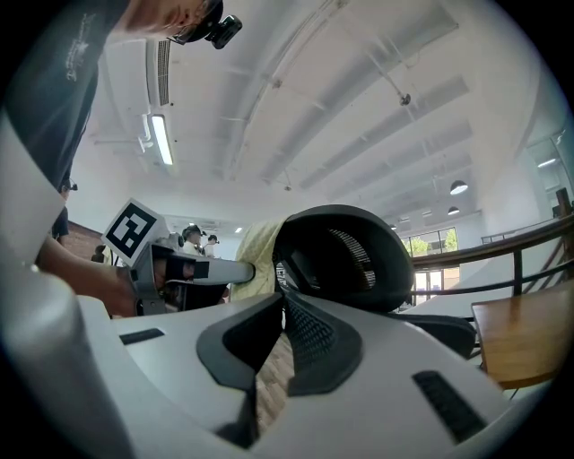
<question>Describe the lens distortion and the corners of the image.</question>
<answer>Strong fisheye distortion with dark corners.</answer>
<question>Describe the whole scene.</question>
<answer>A wide-angle view from a gripper looks up into a bright indoor space with a white ceiling, hanging lamps and a curved railing on the right. The gripper's dark fingers are in front of a black, hollow, rounded object and some pale yellow fabric. A person in a dark shirt leans in at the left, near another device with a black-and-white square marker, and more people are in the background.</answer>
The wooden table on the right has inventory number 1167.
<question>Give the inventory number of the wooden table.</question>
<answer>The wooden table's inventory number is 1167.</answer>
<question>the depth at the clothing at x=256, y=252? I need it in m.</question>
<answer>0.16</answer>
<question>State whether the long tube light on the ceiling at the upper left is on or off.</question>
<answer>On.</answer>
